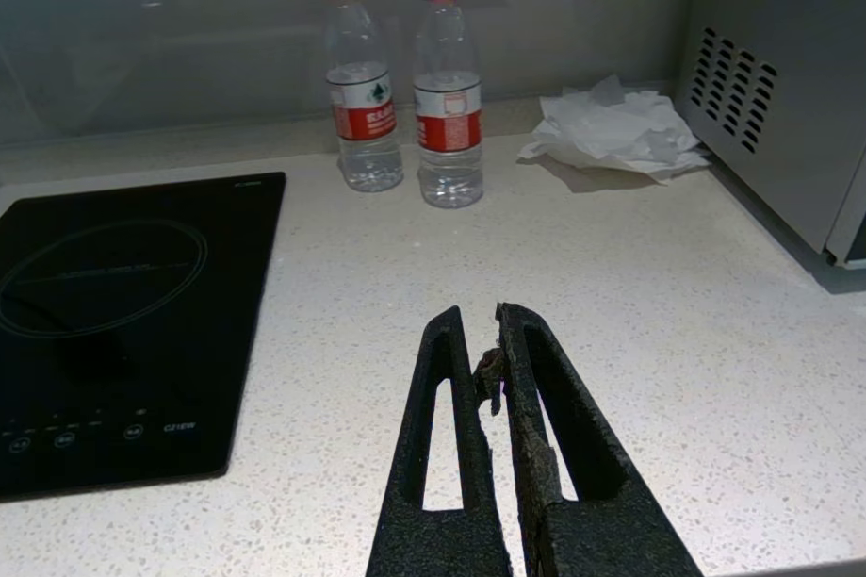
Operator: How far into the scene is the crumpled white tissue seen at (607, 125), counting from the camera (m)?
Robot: around 0.671 m
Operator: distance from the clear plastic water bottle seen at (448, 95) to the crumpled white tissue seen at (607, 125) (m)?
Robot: around 0.214 m
